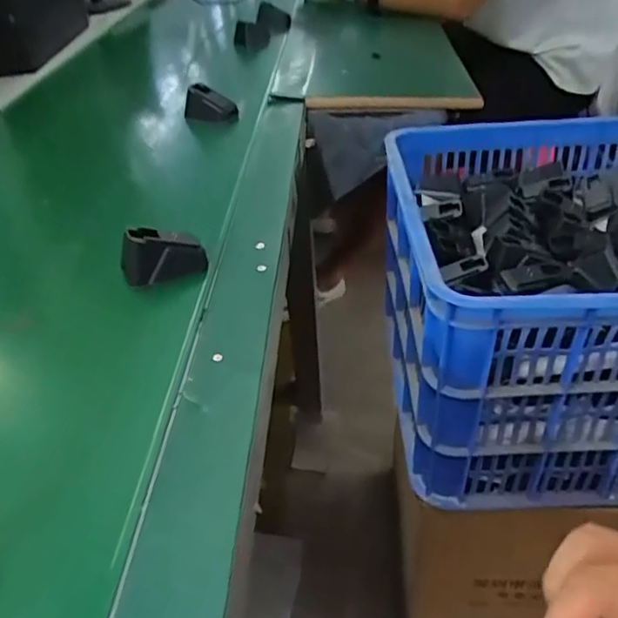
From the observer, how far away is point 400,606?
936 millimetres

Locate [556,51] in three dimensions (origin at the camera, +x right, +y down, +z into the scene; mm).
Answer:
(557, -579, 1311)

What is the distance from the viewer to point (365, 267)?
5.161ft

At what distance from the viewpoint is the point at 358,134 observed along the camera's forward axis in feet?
2.791

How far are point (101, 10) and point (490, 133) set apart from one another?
114.9 centimetres

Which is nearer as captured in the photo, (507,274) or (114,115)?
(507,274)

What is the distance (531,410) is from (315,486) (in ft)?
2.072

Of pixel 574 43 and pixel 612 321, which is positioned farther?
pixel 574 43

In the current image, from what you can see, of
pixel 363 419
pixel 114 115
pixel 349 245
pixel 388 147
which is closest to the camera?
pixel 388 147

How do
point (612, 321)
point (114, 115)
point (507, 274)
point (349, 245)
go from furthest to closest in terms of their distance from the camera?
point (349, 245), point (114, 115), point (507, 274), point (612, 321)

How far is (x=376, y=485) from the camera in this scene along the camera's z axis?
112.9 cm

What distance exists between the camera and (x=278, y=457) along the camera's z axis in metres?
1.159

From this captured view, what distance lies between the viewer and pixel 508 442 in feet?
2.010

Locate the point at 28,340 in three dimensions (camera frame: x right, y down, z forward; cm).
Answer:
(-54.8, 6.2, 113.8)

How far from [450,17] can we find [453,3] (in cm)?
5.3

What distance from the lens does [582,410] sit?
0.591 meters

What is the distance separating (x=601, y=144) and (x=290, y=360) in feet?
2.239

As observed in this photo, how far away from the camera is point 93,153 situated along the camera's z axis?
1604mm

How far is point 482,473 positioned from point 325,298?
0.988 m

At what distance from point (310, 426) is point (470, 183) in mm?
636

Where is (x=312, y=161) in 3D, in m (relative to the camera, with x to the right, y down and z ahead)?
(0.006, -0.227, 0.897)

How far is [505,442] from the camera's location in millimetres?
613

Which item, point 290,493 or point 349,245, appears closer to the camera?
point 290,493
